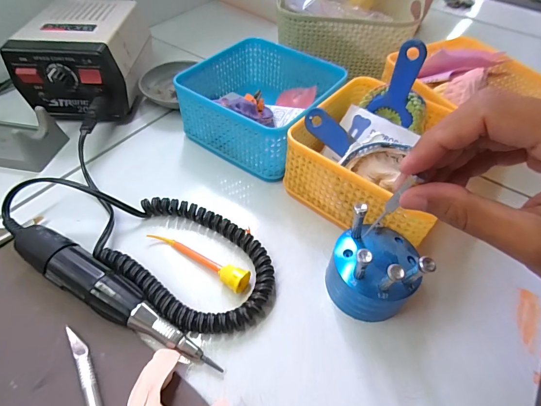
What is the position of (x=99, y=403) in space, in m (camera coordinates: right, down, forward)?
(-0.101, 0.118, 0.193)

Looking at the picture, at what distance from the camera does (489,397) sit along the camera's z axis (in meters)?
0.211

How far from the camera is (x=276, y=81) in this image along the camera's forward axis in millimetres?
401

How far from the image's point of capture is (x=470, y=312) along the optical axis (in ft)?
0.799

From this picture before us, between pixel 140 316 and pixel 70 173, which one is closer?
pixel 140 316

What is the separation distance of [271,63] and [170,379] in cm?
33.4

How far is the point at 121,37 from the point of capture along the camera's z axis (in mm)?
340

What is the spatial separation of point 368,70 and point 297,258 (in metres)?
0.270

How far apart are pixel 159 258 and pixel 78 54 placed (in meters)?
0.207

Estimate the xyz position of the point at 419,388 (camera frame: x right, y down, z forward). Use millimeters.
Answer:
(95, 118, 211)

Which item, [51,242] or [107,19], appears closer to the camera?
[51,242]

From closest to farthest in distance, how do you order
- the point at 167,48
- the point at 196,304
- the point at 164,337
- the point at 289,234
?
the point at 164,337 → the point at 196,304 → the point at 289,234 → the point at 167,48

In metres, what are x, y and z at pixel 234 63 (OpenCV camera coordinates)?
(-0.042, -0.160, 0.377)

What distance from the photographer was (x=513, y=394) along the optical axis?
212 mm

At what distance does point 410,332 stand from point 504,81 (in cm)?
31.4

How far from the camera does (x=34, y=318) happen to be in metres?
0.225

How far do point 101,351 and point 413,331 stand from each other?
211 mm

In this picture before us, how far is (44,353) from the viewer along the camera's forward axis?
8.29 inches

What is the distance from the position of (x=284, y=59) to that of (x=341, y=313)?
281 millimetres

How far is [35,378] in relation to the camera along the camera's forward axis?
20.3 cm

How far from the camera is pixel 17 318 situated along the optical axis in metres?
0.225

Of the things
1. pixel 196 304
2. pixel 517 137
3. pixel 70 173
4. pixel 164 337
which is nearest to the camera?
pixel 517 137
